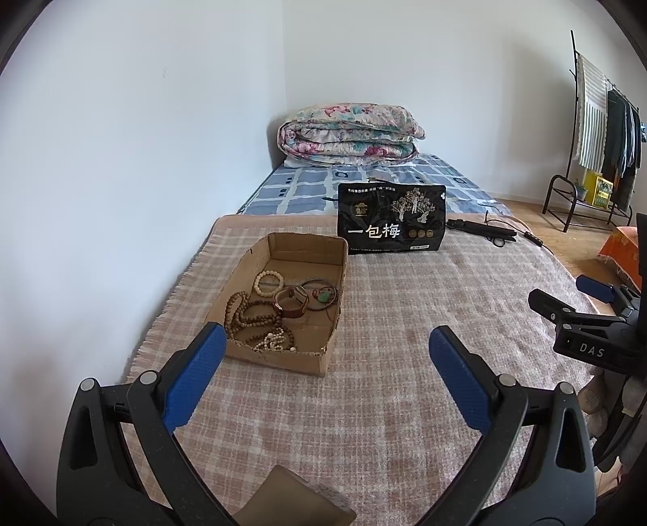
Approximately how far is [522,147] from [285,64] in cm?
191.1

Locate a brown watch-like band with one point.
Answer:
(291, 304)

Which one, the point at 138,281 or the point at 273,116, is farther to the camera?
the point at 273,116

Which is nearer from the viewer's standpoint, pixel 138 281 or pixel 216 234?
pixel 138 281

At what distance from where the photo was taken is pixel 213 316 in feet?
1.05

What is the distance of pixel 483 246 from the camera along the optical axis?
1.758ft

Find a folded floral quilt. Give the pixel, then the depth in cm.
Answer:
(348, 134), 112.2 cm

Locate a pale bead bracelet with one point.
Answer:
(269, 281)

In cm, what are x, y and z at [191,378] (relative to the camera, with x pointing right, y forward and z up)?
(-5.0, 7.5, -4.6)

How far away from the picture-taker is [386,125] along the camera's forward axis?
1.06 metres

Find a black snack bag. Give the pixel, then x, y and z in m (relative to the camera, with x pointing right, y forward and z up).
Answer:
(392, 219), at (0.140, 0.501, 0.075)

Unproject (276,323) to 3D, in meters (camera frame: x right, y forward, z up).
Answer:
(-0.074, 0.367, -0.104)

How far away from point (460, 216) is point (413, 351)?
51.9cm

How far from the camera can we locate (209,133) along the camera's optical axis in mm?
572

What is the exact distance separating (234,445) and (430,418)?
237mm

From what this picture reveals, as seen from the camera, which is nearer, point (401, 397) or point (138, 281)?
point (401, 397)

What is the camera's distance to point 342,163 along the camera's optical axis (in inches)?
47.04

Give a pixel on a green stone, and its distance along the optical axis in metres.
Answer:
(323, 295), 0.419 metres

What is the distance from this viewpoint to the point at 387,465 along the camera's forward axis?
0.637 feet

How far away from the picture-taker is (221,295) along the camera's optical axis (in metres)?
0.35

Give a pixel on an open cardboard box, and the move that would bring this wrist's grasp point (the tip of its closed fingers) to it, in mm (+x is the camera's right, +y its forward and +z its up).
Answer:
(259, 259), offset (-126, 339, 26)

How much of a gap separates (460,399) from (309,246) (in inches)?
17.01

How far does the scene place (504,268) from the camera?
1.505 ft
